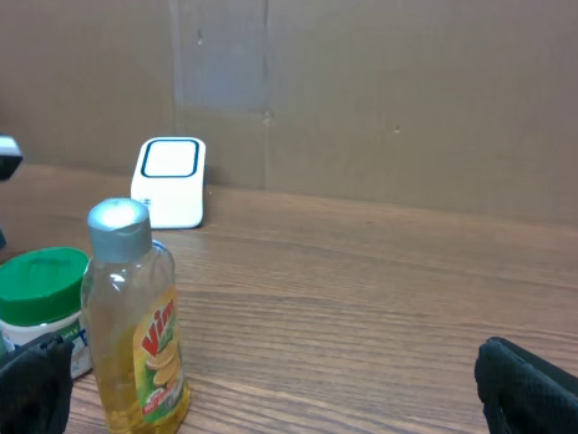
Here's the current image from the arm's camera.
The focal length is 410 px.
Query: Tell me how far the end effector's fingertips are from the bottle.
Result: about 0.15 meters
